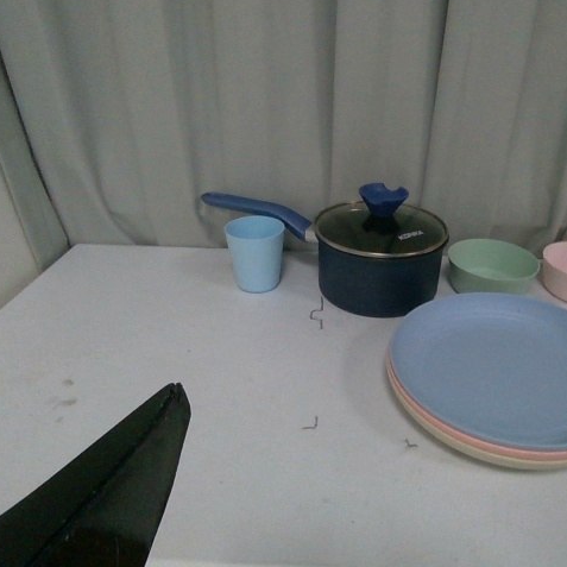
To slide the dark blue saucepan away from the light blue cup, which way do I push it, right or left, from the camera's view?
Right
If a divider were set up midway between the light blue cup and the dark blue saucepan, which compartment would the dark blue saucepan end up in, from the camera's view: right or left?
Right
To move the green bowl at column 485, row 264 closer to the middle of the picture, which way would it have to go, right or left?
Left
